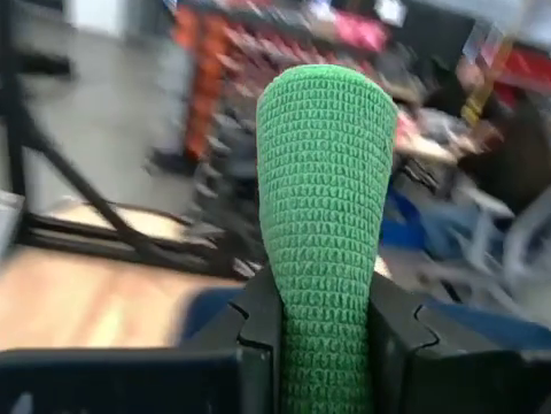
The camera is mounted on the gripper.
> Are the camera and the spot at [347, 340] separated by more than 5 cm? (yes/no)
yes
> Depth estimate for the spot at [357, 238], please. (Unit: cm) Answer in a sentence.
Measured from the camera, the spot at [357, 238] is 8.4 cm away.
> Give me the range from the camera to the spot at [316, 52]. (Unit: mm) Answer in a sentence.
The range from the camera to the spot at [316, 52] is 1969 mm.
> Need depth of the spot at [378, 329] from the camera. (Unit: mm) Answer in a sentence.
In camera coordinates, the spot at [378, 329] has a depth of 71 mm.
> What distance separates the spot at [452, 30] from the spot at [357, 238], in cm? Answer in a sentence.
The distance of the spot at [452, 30] from the spot at [357, 238] is about 389.3 cm.
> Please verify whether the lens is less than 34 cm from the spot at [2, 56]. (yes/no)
no
